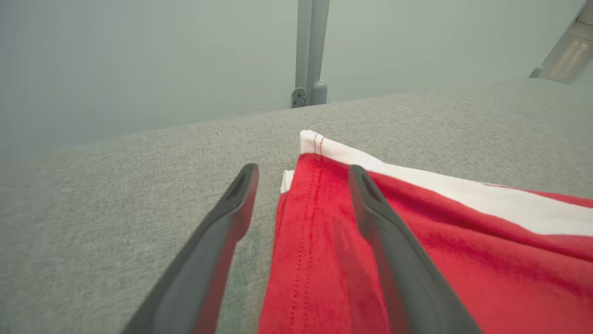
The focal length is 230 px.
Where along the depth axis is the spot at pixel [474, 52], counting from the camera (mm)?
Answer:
665 mm.
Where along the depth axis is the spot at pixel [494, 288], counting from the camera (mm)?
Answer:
106 mm.
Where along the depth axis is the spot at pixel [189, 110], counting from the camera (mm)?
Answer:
489 mm.
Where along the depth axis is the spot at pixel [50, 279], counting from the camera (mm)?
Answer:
105 mm.
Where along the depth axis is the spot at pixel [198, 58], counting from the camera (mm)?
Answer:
429 mm.
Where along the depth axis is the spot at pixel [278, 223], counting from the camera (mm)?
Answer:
134 mm.
